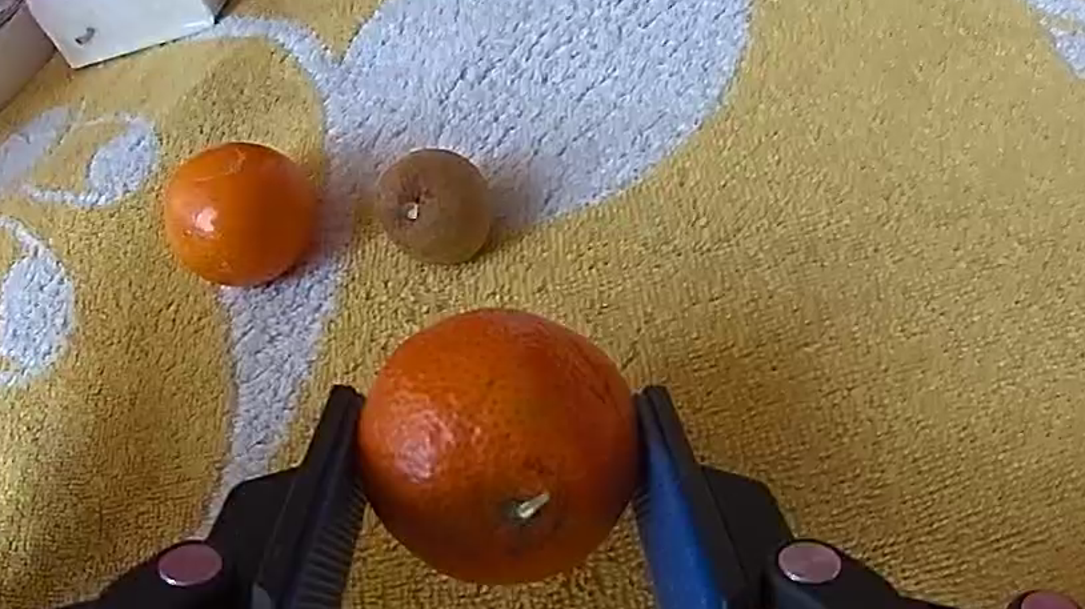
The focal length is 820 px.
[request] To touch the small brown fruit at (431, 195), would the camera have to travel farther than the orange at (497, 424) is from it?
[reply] yes
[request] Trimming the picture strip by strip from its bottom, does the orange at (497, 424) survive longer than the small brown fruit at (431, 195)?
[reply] no
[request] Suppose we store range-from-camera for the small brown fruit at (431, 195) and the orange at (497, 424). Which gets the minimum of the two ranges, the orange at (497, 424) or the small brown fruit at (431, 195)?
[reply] the orange
